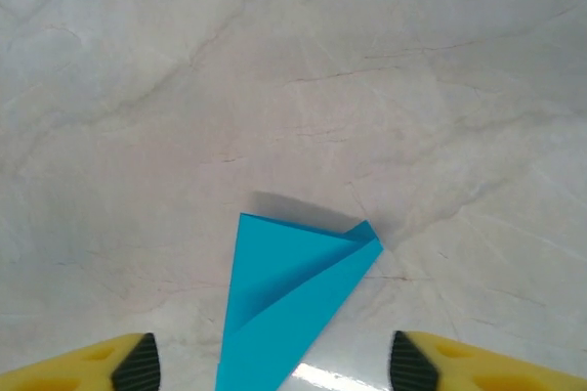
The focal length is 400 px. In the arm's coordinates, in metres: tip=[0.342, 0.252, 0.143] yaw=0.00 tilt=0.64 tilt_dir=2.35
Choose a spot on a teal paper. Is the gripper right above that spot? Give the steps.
Teal paper: at (294, 271)
Spot straight below the gripper: (392, 263)
Gap right in the picture ~ -0.049 m
Gap up in the picture ~ -0.005 m
Picture right, in the arm's axes = (cos(yaw), sin(yaw)) = (cos(0.00), sin(0.00)) = (1.000, 0.000)
Picture up, in the arm's axes = (-sin(yaw), cos(yaw)) = (0.000, 1.000)
Move = gap right * picture right + gap up * picture up = -0.049 * (1.000, 0.000) + (-0.005) * (0.000, 1.000) = (-0.049, -0.005) m
New position = tip + move = (0.342, 0.252) + (-0.049, -0.005) = (0.293, 0.247) m
Distance to move = sqrt((-0.049)**2 + (-0.005)**2) = 0.049 m
Lined up (within 0.02 m)? 0.049 >= 0.02, so no
